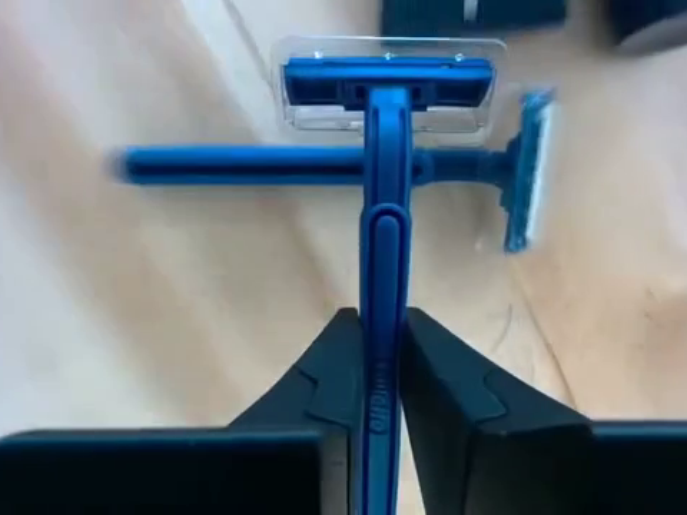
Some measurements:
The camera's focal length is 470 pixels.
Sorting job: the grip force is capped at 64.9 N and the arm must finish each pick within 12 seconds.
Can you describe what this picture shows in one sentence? A dark two-fingered gripper holds a blue razor with a clear cap above a pale wood-like surface, where another blue razor lies crosswise beneath it.
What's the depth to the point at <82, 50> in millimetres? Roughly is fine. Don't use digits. One hundred twenty-seven millimetres
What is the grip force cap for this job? The grip force cap is 64.9 N.
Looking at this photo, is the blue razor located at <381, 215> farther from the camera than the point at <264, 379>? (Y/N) N
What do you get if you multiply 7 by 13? Multiplying 7 by 13 gives 91.
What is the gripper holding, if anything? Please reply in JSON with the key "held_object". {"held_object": "blue razor with a clear plastic cap"}
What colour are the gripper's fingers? The gripper's fingers are black.
